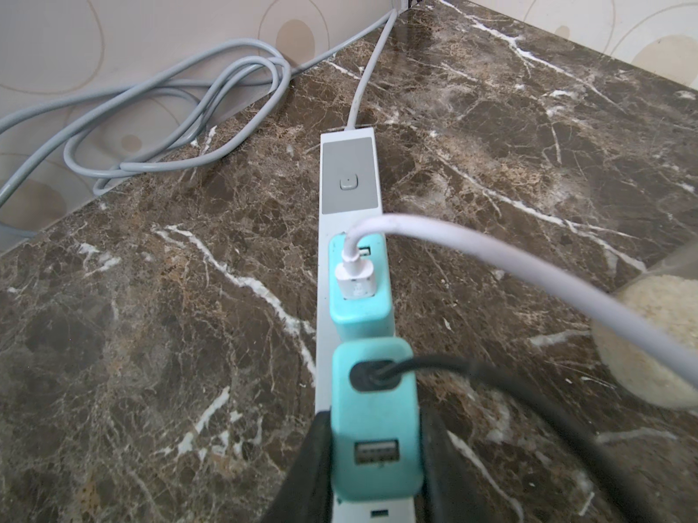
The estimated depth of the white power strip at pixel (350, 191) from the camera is 0.20m.
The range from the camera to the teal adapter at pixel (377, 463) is 0.08m.
